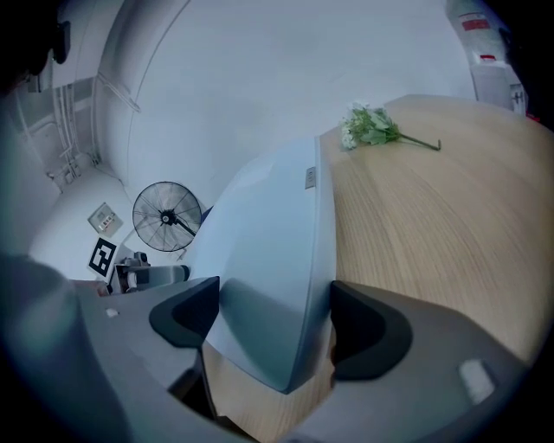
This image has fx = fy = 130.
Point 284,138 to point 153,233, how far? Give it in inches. 66.2 inches
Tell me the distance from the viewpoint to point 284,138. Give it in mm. 740 millimetres
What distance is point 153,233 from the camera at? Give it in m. 1.213 metres
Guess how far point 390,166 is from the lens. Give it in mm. 193 millimetres
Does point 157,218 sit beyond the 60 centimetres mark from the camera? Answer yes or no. yes
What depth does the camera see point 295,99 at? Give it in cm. 57.3 centimetres
